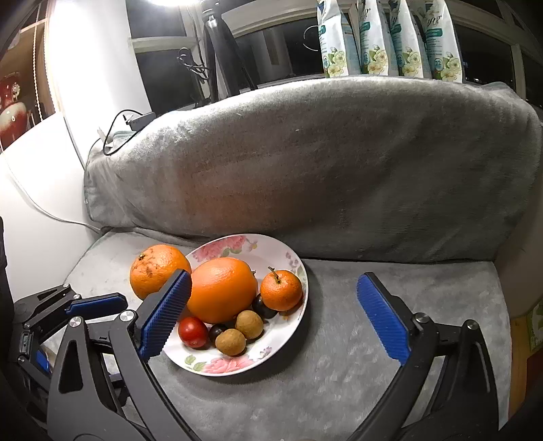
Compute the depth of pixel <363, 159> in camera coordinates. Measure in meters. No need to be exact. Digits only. 0.16
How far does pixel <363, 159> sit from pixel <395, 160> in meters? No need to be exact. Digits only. 0.03
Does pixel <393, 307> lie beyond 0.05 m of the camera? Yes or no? yes
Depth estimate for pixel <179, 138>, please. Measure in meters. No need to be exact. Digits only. 0.21
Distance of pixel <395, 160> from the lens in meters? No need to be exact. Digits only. 0.15
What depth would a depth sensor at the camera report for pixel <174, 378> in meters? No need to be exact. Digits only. 0.15
